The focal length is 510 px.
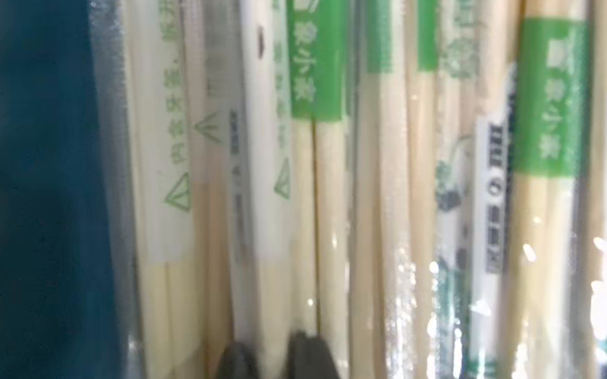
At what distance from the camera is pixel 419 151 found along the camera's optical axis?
0.093 meters

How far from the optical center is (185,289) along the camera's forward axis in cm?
9.5

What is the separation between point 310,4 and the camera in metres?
0.084

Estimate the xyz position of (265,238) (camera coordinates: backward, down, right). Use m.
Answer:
(-0.087, 0.007, -0.006)

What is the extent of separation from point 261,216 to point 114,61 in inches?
1.47

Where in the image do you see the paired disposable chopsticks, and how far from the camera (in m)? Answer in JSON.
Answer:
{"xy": [533, 111], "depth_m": 0.092}

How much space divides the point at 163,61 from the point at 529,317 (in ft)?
0.258

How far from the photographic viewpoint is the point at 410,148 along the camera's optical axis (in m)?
0.093

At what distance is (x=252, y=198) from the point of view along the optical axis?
0.085 metres

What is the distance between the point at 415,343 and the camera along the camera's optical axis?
103 millimetres

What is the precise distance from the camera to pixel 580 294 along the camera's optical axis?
0.102 metres

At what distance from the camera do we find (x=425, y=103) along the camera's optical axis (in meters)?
0.091

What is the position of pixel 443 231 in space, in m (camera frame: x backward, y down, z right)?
(-0.098, 0.006, 0.025)

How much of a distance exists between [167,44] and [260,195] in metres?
0.029
